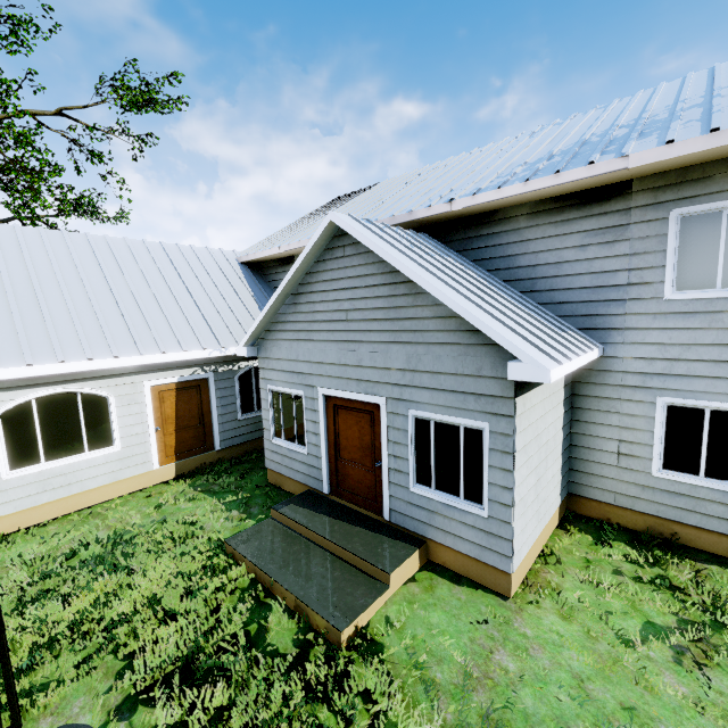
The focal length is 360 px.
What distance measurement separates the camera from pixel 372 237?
5.86m

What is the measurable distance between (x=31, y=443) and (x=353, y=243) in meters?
7.66

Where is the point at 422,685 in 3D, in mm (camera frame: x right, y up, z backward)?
(659, -3617, -4098)

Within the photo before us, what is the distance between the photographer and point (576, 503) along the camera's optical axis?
283 inches

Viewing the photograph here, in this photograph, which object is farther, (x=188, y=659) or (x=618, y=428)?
(x=618, y=428)

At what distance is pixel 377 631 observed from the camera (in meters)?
4.80

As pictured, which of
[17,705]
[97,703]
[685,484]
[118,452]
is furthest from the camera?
[118,452]

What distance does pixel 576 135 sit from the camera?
8.09 metres

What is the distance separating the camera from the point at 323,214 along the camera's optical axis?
1342 cm

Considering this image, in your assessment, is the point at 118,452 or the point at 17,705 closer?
the point at 17,705

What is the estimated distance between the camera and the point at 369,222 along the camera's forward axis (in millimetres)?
6746

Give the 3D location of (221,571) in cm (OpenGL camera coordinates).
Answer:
(-235, -341, -598)

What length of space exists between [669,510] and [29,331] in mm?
12507

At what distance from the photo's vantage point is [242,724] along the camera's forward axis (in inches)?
155

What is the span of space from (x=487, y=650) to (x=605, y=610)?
1.86 metres

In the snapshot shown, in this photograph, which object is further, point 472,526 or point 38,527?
point 38,527

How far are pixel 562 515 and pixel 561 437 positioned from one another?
69.2 inches

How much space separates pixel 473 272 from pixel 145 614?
7692 millimetres

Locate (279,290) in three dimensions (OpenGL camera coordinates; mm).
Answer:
(-1714, 1484, -7363)

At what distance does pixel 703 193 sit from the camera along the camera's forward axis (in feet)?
18.0

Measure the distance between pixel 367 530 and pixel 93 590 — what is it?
172 inches

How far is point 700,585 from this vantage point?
17.0 ft

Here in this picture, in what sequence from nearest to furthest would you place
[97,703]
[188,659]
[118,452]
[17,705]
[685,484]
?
[17,705], [97,703], [188,659], [685,484], [118,452]
